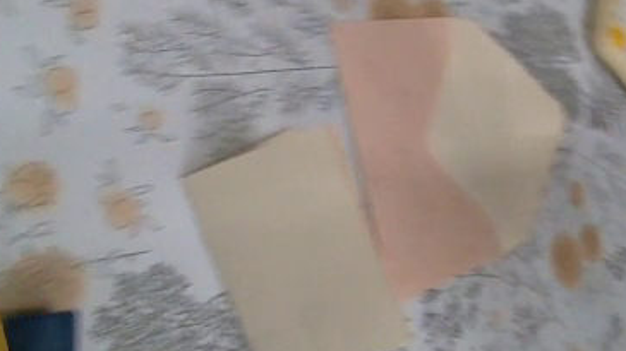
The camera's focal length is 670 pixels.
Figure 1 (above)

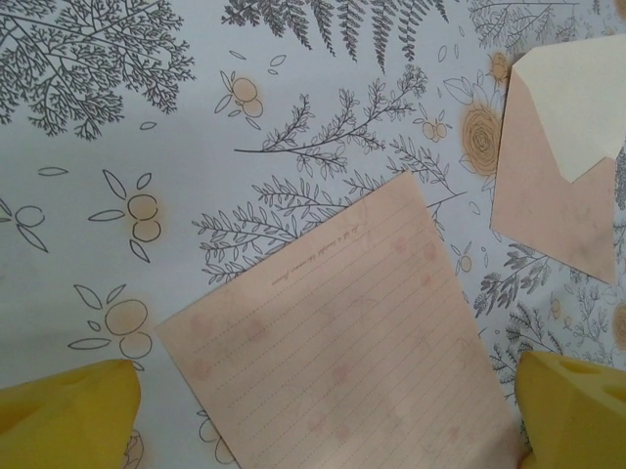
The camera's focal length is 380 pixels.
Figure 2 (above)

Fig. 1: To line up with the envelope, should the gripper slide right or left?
right
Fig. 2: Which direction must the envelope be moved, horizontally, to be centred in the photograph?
left
